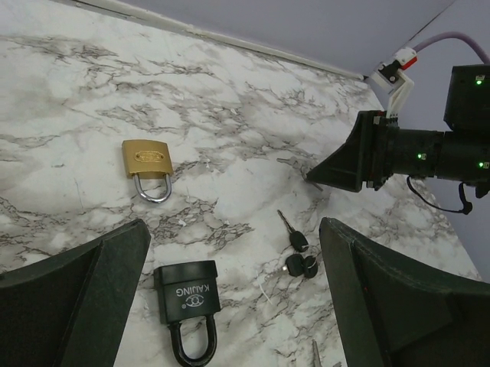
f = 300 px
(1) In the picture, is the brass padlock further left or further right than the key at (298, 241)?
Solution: left
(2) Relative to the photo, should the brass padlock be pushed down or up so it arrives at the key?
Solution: down
